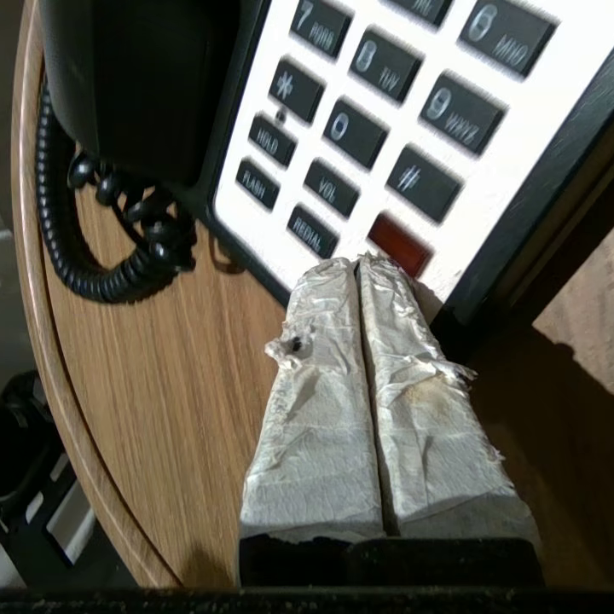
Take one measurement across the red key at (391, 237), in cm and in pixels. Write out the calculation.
True size ≈ 1.5 cm
Edges: (374, 222), (424, 266)
Size in the image = √((424 − 374)² + (266 − 222)²) = 67 px
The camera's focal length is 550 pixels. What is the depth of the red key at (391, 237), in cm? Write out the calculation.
Distance from the camera = focal length × true size ÷ size in the image = 550 × 1.5 ÷ 67 = 12.3 cm
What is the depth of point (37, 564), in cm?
50.5
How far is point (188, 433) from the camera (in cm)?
23.2
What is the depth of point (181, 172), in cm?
15.8
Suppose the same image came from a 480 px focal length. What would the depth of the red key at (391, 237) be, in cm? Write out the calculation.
Distance from the camera = focal length × true size ÷ size in the image = 480 × 1.5 ÷ 67 = 10.7 cm
